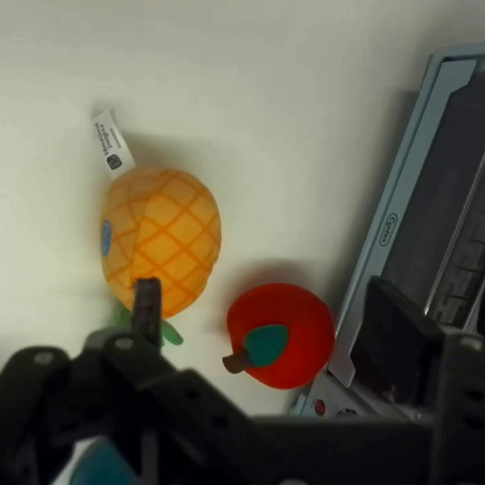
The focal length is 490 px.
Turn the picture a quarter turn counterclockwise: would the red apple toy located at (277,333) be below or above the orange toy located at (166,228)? above
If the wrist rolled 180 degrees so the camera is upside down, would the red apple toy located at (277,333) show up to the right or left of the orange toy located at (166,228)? left
